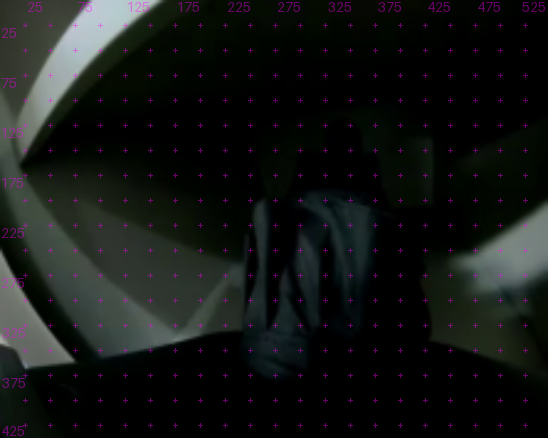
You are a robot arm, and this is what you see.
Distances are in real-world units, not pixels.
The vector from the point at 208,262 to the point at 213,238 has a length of 33mm.
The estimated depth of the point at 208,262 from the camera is 269mm.
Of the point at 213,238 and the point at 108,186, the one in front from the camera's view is the point at 108,186.
